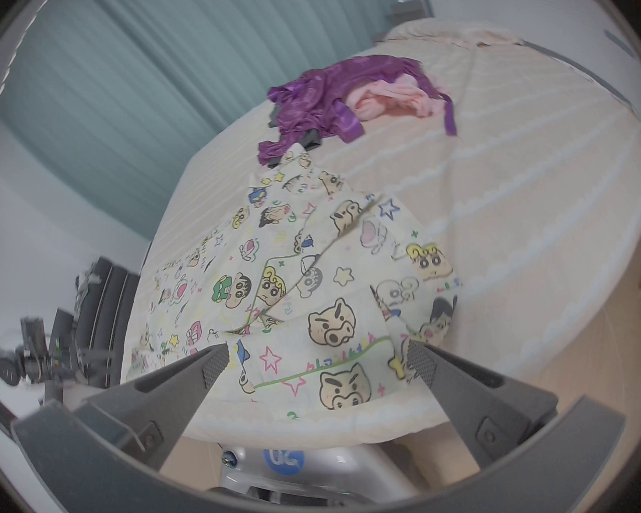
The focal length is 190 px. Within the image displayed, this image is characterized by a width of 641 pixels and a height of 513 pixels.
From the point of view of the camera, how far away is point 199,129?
3.748ft

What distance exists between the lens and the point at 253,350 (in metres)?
0.185

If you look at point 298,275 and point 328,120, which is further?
point 328,120

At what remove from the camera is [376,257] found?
20.3cm

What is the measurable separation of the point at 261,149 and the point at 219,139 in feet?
2.489

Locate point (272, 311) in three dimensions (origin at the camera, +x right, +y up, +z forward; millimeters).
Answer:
(-59, -67, 225)

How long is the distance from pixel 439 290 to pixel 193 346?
33.5 centimetres

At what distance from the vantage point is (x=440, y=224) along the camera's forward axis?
0.615 ft

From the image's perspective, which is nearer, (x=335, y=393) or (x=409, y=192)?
(x=335, y=393)

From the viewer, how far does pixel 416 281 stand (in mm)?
170

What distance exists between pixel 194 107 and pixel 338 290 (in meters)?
1.679

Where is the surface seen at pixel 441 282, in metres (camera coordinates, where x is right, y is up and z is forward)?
(0.112, -0.024, 0.159)

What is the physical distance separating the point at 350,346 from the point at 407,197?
0.185 meters

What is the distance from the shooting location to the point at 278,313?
220 mm

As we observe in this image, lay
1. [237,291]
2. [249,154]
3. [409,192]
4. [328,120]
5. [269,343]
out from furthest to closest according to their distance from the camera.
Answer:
[249,154] > [328,120] > [237,291] > [409,192] > [269,343]

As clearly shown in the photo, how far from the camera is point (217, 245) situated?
350mm

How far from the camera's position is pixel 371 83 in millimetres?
288

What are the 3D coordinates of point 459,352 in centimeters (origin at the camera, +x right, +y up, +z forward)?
(12.0, -8.2, 13.2)

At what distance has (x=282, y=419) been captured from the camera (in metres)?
0.154

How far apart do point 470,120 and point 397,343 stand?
364mm

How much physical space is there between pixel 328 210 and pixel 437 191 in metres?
0.142

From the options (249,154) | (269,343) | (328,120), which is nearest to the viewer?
(269,343)

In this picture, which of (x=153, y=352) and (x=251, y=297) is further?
(x=153, y=352)
